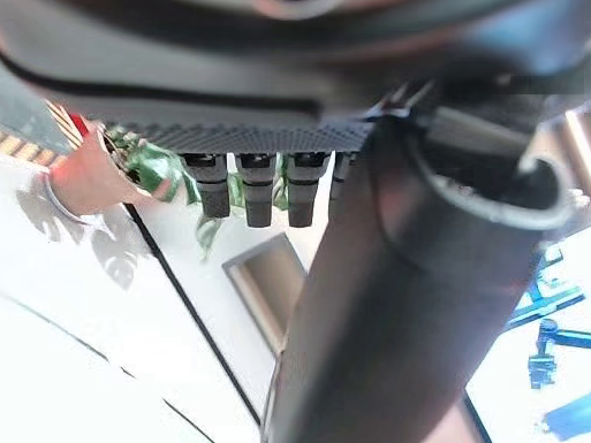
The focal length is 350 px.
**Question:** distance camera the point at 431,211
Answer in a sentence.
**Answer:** Seen from the camera, the point at 431,211 lies at a depth of 1.9 in.

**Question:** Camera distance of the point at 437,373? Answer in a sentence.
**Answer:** In this image, the depth of the point at 437,373 is roughly 2.4 in.

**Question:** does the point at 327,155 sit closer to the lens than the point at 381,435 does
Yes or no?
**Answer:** no

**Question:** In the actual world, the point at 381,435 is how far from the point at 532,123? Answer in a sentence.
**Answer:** A straight line from the point at 381,435 to the point at 532,123 would be 2.5 in long.

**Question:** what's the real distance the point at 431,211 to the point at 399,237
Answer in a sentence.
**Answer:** The straight-line distance between the point at 431,211 and the point at 399,237 is 0.2 in.

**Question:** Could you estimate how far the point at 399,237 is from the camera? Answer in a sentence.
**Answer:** The point at 399,237 lies at roughly 2.0 in from the camera.

